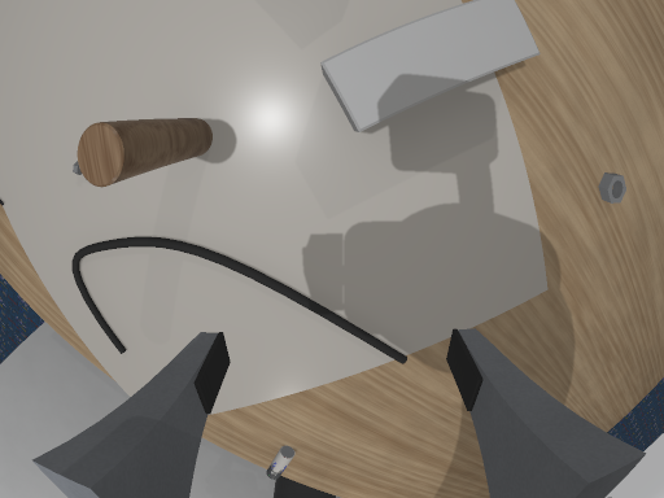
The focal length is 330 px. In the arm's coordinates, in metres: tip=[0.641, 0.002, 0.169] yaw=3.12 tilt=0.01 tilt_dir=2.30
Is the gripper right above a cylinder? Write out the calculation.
Cylinder: pixel (139, 147)
Where the gripper would land: (335, 233)
Gap right in the picture: about -0.065 m
Gap up in the picture: about 0.058 m
Picture right, in the arm's axes = (cos(yaw), sin(yaw)) = (cos(3.12), sin(3.12)) = (-1.000, 0.022)
Picture up, in the arm's axes = (-sin(yaw), cos(yaw)) = (-0.022, -1.000)
Move = gap right * picture right + gap up * picture up = -0.065 * (-1.000, 0.022) + 0.058 * (-0.022, -1.000) = (0.064, -0.059) m
Target = tip + move = (0.641, 0.002) + (0.064, -0.059) = (0.705, -0.057) m
Distance to move = sqrt(0.064^2 + (-0.059)^2) = 0.087 m
Lined up (within 0.02 m)? 0.087 >= 0.02, so no
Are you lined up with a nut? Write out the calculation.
Nut: pixel (617, 188)
Where the gripper would land: (335, 233)
Gap right in the picture: about 0.198 m
Gap up in the picture: about 0.034 m
Picture right, in the arm's axes = (cos(yaw), sin(yaw)) = (cos(3.12), sin(3.12)) = (-1.000, 0.022)
Picture up, in the arm's axes = (-sin(yaw), cos(yaw)) = (-0.022, -1.000)
Move = gap right * picture right + gap up * picture up = 0.198 * (-1.000, 0.022) + 0.034 * (-0.022, -1.000) = (-0.199, -0.030) m
Target = tip + move = (0.641, 0.002) + (-0.199, -0.030) = (0.442, -0.028) m
Distance to move = sqrt((-0.199)^2 + (-0.030)^2) = 0.201 m
Lined up (within 0.02 m)? 0.201 >= 0.02, so no
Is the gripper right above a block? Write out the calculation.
Block: pixel (427, 59)
Where the gripper would land: (335, 233)
Gap right in the picture: about 0.039 m
Gap up in the picture: about 0.089 m
Picture right, in the arm's axes = (cos(yaw), sin(yaw)) = (cos(3.12), sin(3.12)) = (-1.000, 0.022)
Picture up, in the arm's axes = (-sin(yaw), cos(yaw)) = (-0.022, -1.000)
Move = gap right * picture right + gap up * picture up = 0.039 * (-1.000, 0.022) + 0.089 * (-0.022, -1.000) = (-0.041, -0.088) m
Target = tip + move = (0.641, 0.002) + (-0.041, -0.088) = (0.600, -0.086) m
Distance to move = sqrt((-0.041)^2 + (-0.088)^2) = 0.097 m
Lined up (within 0.02 m)? 0.097 >= 0.02, so no
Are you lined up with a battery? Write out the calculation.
Battery: pixel (280, 462)
Where the gripper would land: (335, 233)
Gap right in the picture: about -0.052 m
Gap up in the picture: about -0.211 m
Picture right, in the arm's axes = (cos(yaw), sin(yaw)) = (cos(3.12), sin(3.12)) = (-1.000, 0.022)
Picture up, in the arm's axes = (-sin(yaw), cos(yaw)) = (-0.022, -1.000)
Move = gap right * picture right + gap up * picture up = -0.052 * (-1.000, 0.022) + (-0.211) * (-0.022, -1.000) = (0.057, 0.210) m
Target = tip + move = (0.641, 0.002) + (0.057, 0.210) = (0.698, 0.212) m
Distance to move = sqrt(0.057^2 + 0.210^2) = 0.218 m
Lined up (within 0.02 m)? 0.218 >= 0.02, so no
